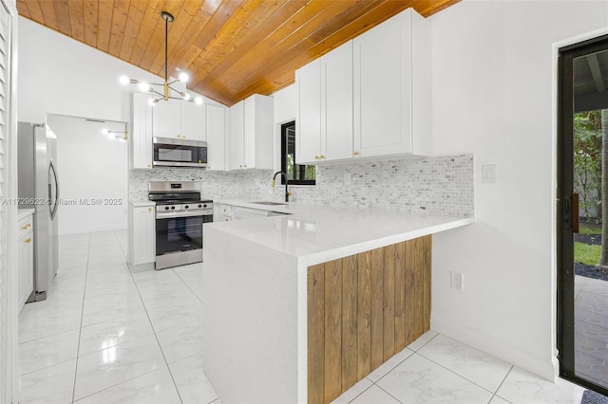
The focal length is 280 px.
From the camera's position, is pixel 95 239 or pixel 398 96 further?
pixel 95 239

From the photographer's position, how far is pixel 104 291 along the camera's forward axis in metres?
2.95

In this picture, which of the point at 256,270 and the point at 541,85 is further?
the point at 541,85

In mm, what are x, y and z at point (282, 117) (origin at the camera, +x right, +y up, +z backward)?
(-289, 1151, -3777)

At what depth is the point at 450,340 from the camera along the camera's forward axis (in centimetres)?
200

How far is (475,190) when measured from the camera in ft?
6.18

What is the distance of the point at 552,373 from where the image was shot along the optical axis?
157 centimetres

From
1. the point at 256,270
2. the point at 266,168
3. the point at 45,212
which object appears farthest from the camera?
the point at 266,168

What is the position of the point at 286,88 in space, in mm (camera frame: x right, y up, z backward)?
(-232, 1497, -3678)

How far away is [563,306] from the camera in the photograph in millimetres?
1601

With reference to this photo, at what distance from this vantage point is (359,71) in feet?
7.08

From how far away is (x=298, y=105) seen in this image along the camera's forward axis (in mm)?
2760

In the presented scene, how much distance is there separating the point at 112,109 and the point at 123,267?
2.26 meters

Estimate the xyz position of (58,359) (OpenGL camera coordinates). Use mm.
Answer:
(-1578, -1016, -1792)

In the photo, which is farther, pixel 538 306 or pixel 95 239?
pixel 95 239

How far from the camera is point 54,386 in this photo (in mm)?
1560

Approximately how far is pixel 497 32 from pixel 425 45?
431mm

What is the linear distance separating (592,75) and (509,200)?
30.7 inches

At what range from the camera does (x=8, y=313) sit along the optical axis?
1.32m

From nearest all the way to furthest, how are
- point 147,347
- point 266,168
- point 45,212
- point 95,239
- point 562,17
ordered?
1. point 562,17
2. point 147,347
3. point 45,212
4. point 266,168
5. point 95,239

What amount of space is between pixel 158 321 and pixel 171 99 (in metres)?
2.98

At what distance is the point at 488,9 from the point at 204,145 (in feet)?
11.9

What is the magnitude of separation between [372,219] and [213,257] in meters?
1.02
